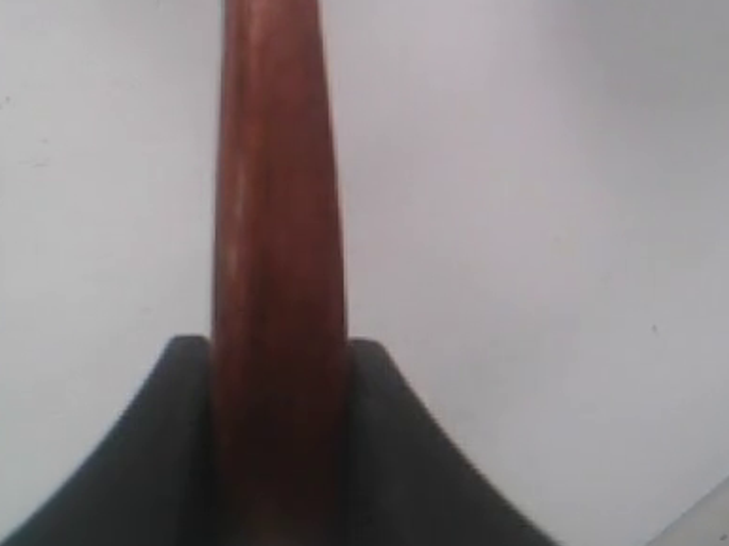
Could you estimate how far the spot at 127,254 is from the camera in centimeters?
Around 26 cm.
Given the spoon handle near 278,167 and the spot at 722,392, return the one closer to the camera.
The spoon handle near 278,167.
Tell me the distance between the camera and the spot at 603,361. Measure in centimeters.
Around 38 cm.
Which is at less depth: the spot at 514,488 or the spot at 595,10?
The spot at 595,10.
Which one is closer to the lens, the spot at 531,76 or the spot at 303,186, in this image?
The spot at 303,186.
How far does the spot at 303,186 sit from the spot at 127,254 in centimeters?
Around 16 cm.
